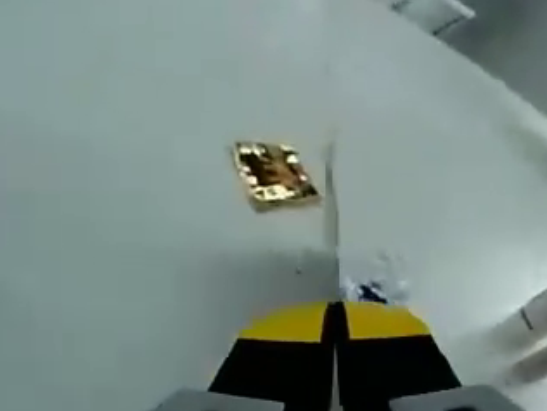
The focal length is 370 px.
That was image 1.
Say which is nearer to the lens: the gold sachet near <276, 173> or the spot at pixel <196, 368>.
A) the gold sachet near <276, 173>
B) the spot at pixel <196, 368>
B

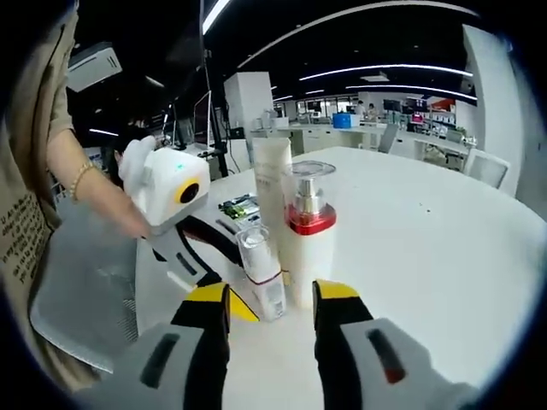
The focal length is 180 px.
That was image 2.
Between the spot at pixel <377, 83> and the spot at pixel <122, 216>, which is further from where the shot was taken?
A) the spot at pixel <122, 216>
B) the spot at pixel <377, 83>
B

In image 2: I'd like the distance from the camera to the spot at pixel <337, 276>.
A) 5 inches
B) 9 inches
B

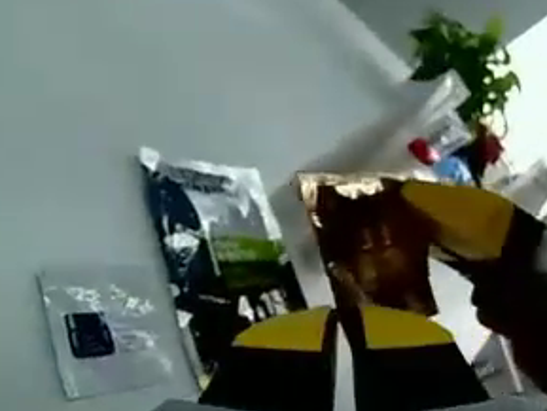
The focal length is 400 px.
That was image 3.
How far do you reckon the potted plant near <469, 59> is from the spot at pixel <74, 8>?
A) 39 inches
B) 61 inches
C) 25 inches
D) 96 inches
A

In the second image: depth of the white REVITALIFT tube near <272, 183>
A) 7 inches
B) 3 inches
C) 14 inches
A

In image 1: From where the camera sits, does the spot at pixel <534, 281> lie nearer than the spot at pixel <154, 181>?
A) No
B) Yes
A

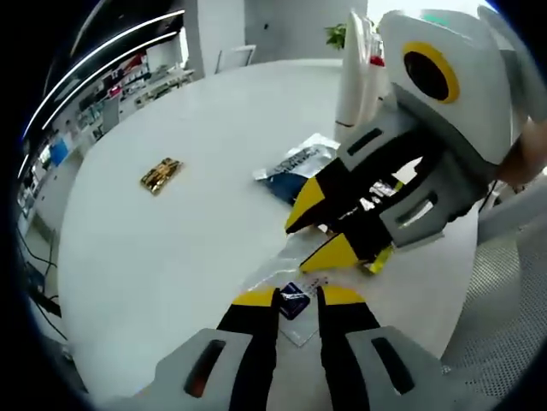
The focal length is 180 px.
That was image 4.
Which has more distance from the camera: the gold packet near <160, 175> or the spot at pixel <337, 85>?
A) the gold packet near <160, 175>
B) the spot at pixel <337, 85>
B

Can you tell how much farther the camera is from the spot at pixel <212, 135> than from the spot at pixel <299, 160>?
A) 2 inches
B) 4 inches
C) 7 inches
A

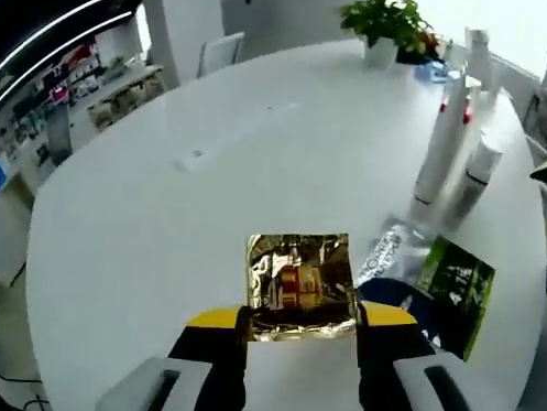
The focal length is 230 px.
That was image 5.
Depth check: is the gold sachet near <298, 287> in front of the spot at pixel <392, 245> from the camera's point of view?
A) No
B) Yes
B

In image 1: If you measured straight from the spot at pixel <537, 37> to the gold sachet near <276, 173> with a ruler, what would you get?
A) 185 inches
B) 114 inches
B

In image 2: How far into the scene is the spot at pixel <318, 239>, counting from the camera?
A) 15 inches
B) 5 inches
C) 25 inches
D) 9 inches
B

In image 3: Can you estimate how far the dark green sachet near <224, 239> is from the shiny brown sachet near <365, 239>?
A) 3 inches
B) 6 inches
B

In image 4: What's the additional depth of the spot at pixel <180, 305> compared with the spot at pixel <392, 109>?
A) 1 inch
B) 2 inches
A

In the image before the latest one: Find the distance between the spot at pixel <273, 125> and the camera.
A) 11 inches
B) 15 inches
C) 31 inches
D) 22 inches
A

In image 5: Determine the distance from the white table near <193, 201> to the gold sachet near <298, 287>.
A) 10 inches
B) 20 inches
A

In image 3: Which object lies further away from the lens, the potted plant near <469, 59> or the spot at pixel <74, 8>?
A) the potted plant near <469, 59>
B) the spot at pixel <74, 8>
A

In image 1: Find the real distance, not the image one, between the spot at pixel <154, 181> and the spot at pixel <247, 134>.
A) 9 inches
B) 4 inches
B

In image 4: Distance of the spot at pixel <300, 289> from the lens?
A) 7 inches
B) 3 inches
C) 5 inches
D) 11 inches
C

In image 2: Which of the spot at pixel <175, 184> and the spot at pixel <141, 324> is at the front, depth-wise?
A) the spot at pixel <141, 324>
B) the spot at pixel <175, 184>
B

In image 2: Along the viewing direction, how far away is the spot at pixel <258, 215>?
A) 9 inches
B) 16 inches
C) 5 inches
B

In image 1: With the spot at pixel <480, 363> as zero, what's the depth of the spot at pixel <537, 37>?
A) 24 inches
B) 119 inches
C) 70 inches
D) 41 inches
C

